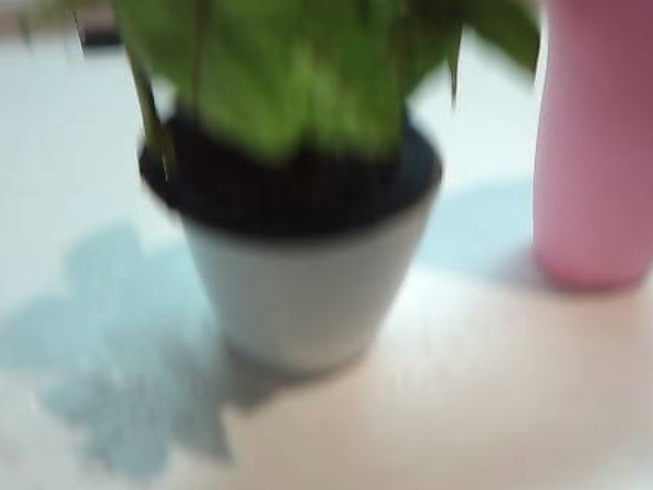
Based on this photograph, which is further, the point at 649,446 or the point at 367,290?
the point at 649,446

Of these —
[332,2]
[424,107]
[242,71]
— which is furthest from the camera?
[424,107]

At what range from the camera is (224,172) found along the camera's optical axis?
29.9cm

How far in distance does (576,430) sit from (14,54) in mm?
566

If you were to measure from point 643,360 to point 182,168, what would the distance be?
11.57 inches

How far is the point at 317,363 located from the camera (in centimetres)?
35.5

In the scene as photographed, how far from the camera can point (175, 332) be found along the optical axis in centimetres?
39.7

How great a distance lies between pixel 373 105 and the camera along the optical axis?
21.2 cm

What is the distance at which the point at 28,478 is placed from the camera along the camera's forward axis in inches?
12.73

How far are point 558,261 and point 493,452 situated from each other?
15.4cm

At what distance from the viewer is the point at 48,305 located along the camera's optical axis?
16.08 inches

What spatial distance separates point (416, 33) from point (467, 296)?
8.60 inches

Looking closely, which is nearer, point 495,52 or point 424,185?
point 495,52

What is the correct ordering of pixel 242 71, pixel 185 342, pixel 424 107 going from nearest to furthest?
pixel 242 71
pixel 185 342
pixel 424 107

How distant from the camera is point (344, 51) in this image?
22.0 cm

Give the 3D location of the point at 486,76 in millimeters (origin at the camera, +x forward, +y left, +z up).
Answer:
(672, -160, 169)

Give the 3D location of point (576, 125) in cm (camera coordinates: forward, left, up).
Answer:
(36.4, -13.7, 6.6)

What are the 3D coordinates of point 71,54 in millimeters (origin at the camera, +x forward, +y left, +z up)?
(644, 229, 172)

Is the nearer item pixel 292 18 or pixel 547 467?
pixel 292 18

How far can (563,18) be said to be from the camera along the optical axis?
1.076ft

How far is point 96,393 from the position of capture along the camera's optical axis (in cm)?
36.2

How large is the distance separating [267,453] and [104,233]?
0.203 m

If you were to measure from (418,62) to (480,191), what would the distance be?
288 mm
